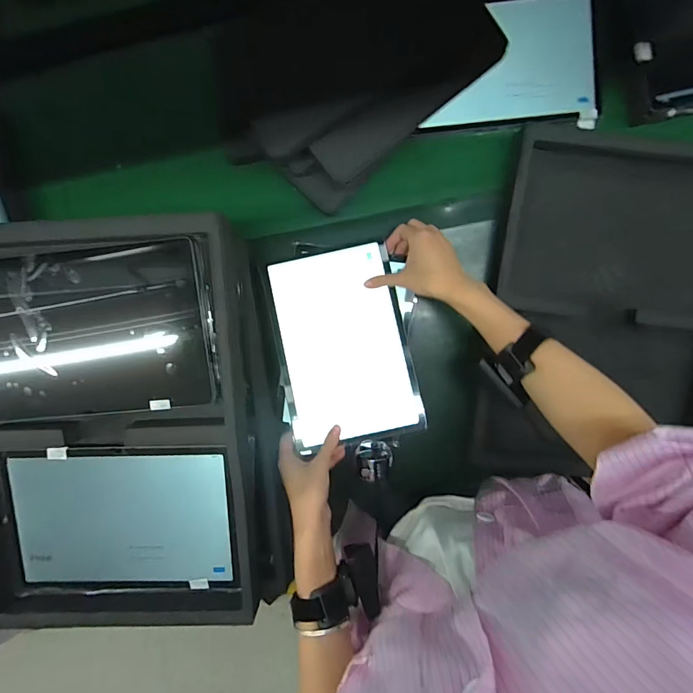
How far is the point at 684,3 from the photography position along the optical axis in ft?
1.990

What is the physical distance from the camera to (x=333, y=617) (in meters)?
0.398

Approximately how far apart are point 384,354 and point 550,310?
8.85 inches

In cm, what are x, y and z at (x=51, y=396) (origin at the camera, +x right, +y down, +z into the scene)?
(-30.8, 5.2, 41.6)

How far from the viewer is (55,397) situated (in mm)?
415

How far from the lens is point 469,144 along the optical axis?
0.511 metres

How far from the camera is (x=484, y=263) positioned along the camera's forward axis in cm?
55.6

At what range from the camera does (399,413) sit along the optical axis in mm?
511

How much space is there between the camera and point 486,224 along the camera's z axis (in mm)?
543

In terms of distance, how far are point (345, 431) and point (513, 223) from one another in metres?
0.341

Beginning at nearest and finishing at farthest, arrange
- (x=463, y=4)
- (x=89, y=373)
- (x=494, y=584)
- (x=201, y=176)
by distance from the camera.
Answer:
(x=494, y=584) → (x=89, y=373) → (x=463, y=4) → (x=201, y=176)

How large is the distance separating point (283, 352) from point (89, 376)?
21.2 centimetres

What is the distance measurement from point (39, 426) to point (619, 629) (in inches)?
20.37

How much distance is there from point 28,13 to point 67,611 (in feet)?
2.748

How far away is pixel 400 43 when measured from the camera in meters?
0.469

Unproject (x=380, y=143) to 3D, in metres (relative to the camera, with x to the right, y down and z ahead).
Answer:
(0.041, -0.246, 0.484)

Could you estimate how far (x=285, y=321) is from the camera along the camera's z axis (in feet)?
1.713

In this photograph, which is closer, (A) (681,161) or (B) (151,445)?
(B) (151,445)

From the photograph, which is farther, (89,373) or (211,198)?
(211,198)

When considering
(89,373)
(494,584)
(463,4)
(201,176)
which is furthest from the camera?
(201,176)

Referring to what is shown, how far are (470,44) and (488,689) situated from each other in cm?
59.6

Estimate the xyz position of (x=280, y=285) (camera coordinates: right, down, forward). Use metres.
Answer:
(-0.087, -0.080, 0.524)
